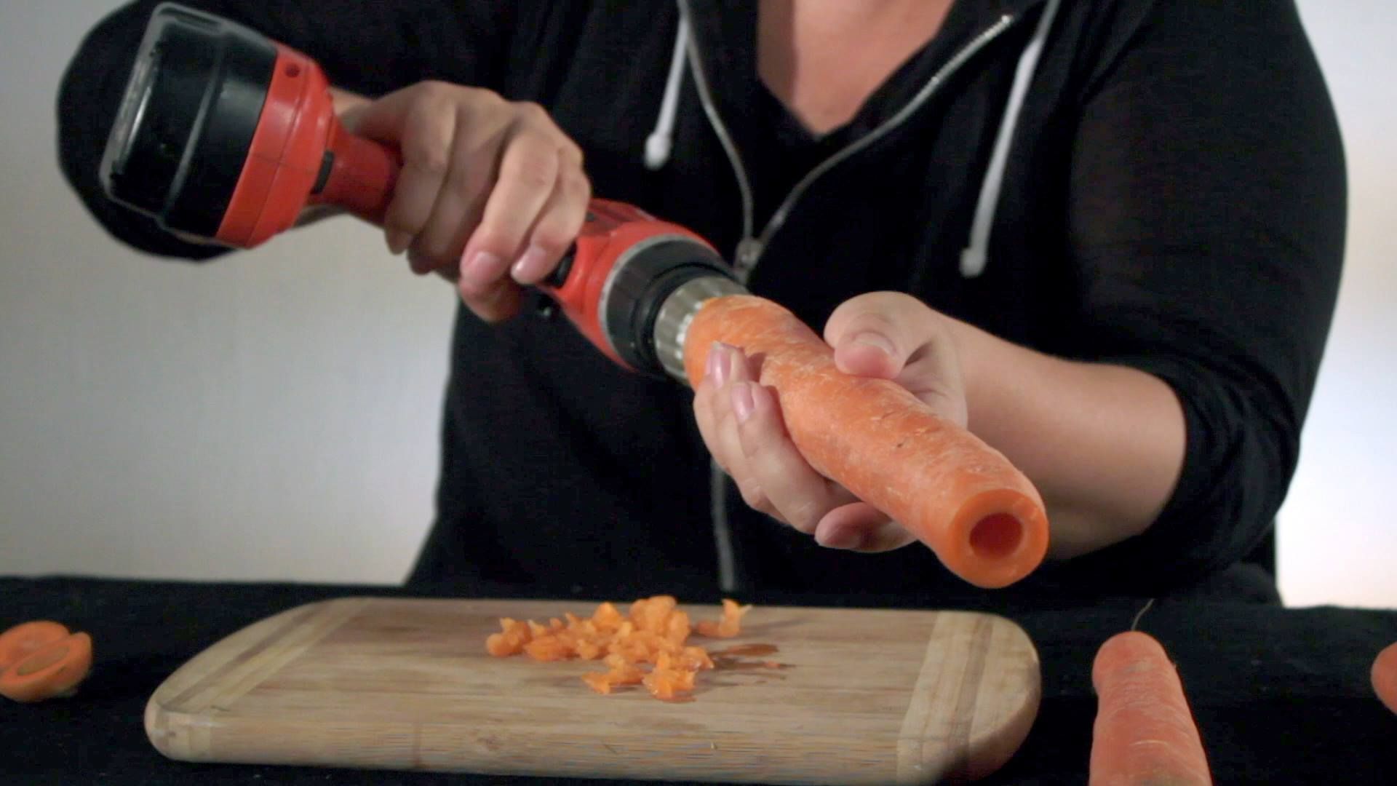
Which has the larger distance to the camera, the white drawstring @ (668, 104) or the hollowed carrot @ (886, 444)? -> white drawstring
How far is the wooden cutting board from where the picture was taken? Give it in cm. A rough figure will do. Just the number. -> 76
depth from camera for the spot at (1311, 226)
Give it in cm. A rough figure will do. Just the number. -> 99
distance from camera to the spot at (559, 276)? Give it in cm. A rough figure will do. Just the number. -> 95
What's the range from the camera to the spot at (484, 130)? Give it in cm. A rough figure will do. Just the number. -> 94
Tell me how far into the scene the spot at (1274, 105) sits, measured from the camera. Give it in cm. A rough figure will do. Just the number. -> 102
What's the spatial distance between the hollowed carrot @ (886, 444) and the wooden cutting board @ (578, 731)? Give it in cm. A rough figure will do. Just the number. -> 17
